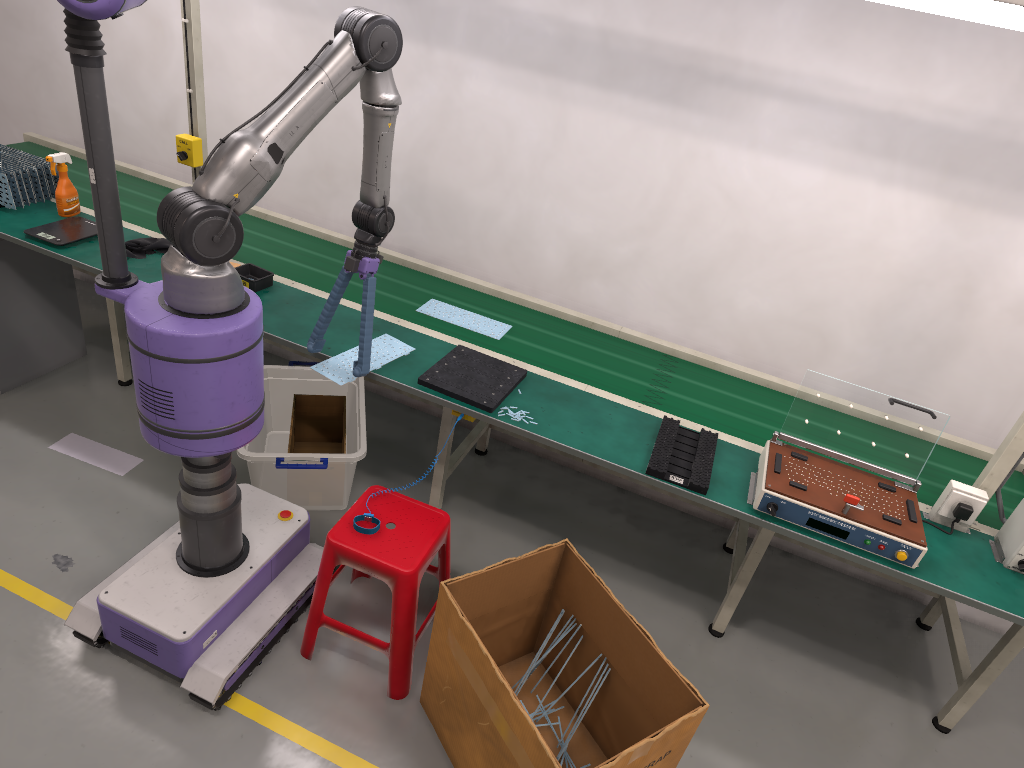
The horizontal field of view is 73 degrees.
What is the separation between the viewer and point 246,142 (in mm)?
1472

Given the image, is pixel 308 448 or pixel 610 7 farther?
pixel 308 448

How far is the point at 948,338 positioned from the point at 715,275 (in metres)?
0.764

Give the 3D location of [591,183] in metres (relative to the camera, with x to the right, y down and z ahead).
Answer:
(0.282, -0.710, 2.450)

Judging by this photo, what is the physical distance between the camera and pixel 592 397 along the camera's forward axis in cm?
211.9

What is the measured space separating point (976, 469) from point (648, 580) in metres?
1.125

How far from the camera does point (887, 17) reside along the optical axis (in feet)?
6.368

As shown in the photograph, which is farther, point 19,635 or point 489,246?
point 489,246

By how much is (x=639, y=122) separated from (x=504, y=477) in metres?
1.471

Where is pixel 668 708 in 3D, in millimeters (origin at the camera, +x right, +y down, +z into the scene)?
(378, 784, 1671)

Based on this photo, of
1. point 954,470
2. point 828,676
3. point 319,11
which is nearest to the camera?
point 954,470

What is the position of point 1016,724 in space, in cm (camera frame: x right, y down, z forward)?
(167.2, 112.8, 229.2)

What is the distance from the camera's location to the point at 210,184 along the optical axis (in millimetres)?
1466

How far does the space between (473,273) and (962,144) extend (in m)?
1.674

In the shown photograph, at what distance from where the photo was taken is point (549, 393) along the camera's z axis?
2095 mm

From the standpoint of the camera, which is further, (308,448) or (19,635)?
(308,448)

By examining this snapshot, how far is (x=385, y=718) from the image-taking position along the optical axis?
1.929 metres

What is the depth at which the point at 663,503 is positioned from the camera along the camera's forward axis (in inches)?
115.66

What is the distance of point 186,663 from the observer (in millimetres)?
1808

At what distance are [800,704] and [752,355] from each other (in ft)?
3.832

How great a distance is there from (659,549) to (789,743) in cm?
79.8

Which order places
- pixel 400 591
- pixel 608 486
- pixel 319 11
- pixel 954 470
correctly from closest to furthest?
pixel 400 591
pixel 954 470
pixel 319 11
pixel 608 486

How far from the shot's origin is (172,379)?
5.028ft
